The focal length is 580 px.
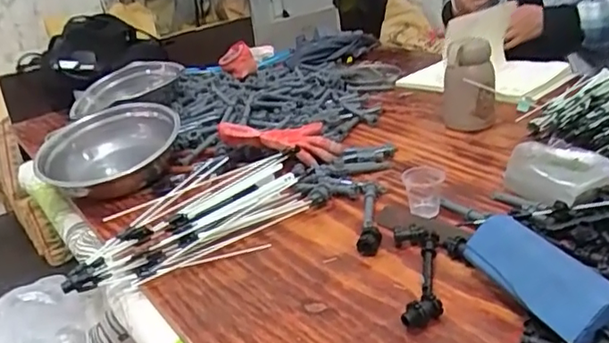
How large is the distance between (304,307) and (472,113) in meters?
0.519

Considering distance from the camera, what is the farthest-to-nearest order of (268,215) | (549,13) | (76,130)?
1. (549,13)
2. (76,130)
3. (268,215)

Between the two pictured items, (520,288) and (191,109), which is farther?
(191,109)

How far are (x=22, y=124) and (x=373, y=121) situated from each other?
2.890 feet

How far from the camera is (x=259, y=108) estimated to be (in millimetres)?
1112

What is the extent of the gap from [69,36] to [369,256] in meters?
1.050

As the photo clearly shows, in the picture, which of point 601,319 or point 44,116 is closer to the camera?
point 601,319

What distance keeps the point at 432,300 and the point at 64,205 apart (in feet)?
2.256

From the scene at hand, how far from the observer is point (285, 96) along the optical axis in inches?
45.72

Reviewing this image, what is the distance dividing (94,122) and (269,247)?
521 millimetres

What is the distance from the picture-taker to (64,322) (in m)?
1.225

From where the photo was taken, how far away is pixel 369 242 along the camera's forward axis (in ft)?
2.174

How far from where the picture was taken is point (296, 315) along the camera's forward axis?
1.904 ft

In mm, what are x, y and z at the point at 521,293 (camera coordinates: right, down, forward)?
(193, 109, 521)

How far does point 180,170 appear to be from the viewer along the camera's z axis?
37.50 inches

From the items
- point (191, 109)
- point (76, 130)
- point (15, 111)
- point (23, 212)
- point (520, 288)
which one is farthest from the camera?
point (23, 212)

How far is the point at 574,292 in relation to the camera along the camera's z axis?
1.569ft

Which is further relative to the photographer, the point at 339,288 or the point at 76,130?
the point at 76,130

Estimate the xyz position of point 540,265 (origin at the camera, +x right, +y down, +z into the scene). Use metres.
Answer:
(0.209, 0.083, 0.517)

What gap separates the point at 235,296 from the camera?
0.626 m

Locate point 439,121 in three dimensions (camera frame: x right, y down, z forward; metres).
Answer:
(0.244, -0.089, 1.054)

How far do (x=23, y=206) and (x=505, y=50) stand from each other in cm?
192.2

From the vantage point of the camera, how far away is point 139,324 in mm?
650
